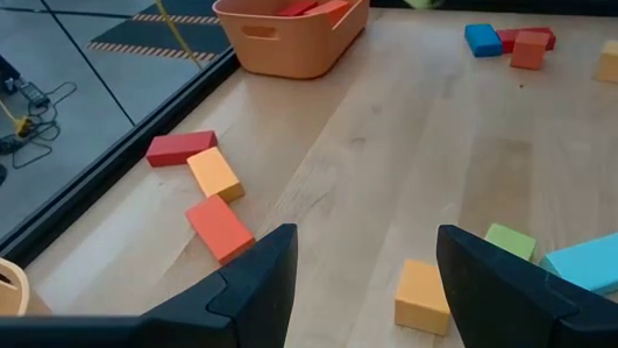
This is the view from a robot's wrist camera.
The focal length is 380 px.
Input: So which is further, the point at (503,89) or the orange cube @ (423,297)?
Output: The point at (503,89).
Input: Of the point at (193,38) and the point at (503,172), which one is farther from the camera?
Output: The point at (193,38).
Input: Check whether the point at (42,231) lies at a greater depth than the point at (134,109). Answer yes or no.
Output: No.
